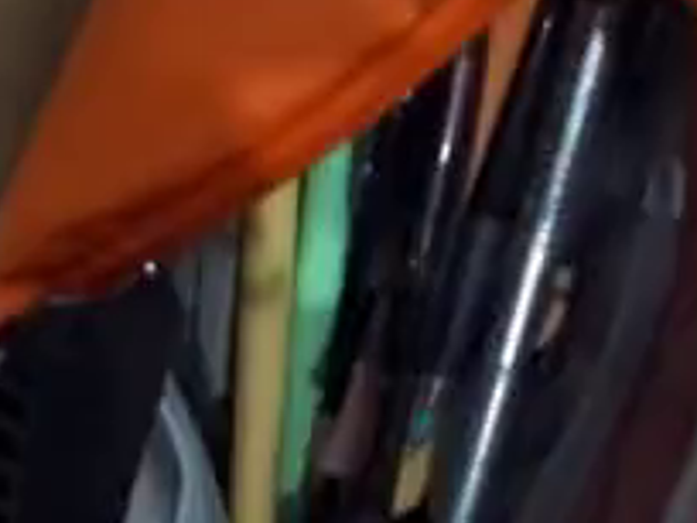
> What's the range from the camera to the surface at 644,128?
Roughly 23.2 cm.
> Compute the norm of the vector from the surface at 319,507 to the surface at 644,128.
Roughly 9.9 cm.
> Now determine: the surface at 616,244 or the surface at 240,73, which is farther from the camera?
The surface at 616,244.
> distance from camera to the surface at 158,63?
Roughly 19.7 cm.
